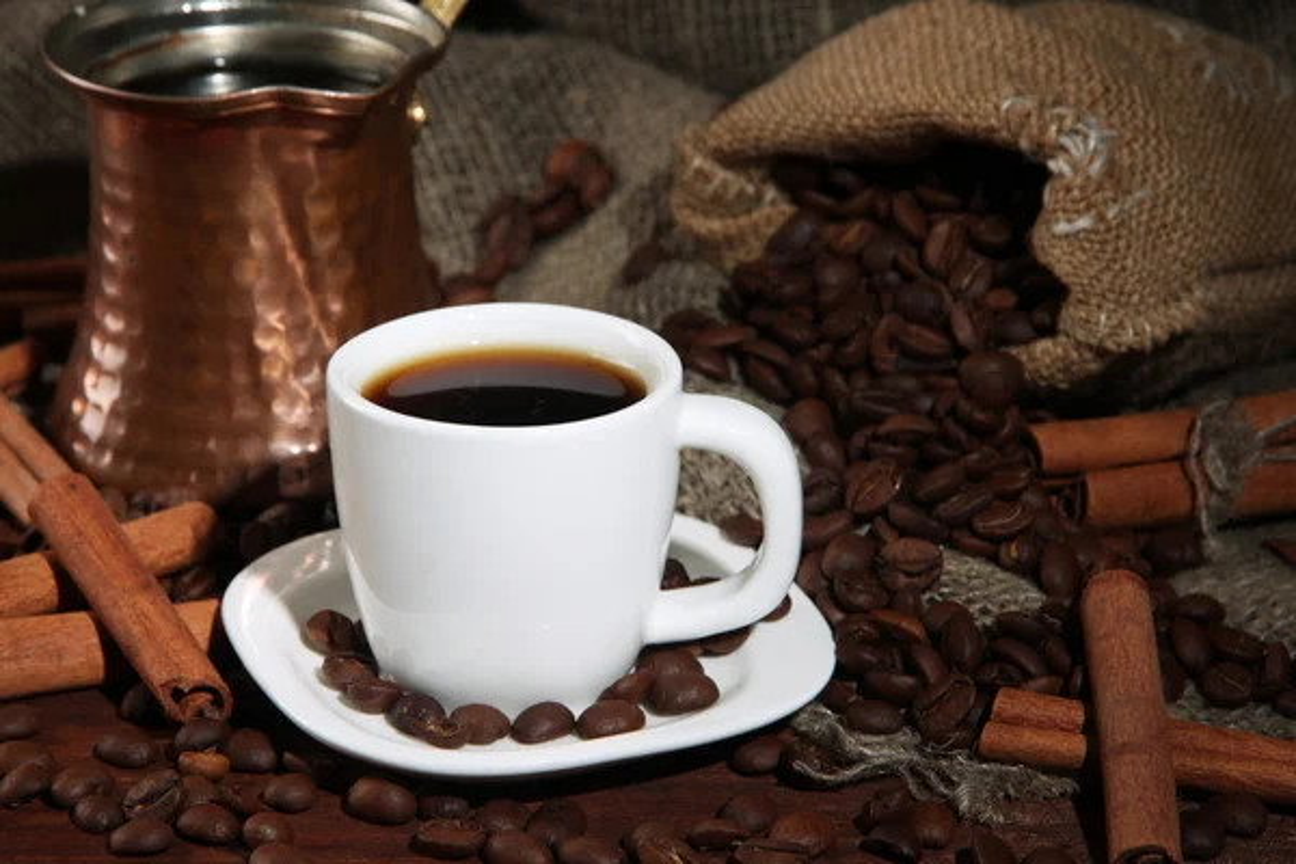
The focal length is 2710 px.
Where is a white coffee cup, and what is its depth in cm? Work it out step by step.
Pixel: (536, 515)
Edge pixels: (338, 506), (800, 528)
Apparent size = √((800 - 338)² + (528 - 506)²) = 463 px
True size ≈ 8.5 cm
Distance from the camera = focal length · true size / apparent size = 2710 · 8.5 / 463 = 49.8 cm
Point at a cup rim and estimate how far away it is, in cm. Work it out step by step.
Pixel: (506, 312)
Edge pixels: (325, 376), (679, 368)
Apparent size = √((679 - 325)² + (376 - 368)²) = 354 px
True size ≈ 6.5 cm
Distance from the camera = focal length · true size / apparent size = 2710 · 6.5 / 354 = 49.8 cm
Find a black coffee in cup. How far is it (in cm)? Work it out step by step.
Pixel: (506, 387)
Edge pixels: (363, 389), (646, 387)
Apparent size = √((646 - 363)² + (389 - 387)²) = 283 px
True size ≈ 5.3 cm
Distance from the camera = focal length · true size / apparent size = 2710 · 5.3 / 283 = 50.8 cm
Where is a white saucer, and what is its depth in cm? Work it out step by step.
Pixel: (370, 737)
Edge pixels: (240, 655), (824, 681)
Apparent size = √((824 - 240)² + (681 - 655)²) = 585 px
True size ≈ 11.1 cm
Distance from the camera = focal length · true size / apparent size = 2710 · 11.1 / 585 = 51.4 cm
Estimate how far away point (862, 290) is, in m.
0.629
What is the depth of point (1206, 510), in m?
0.604
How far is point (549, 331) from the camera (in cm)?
52.5
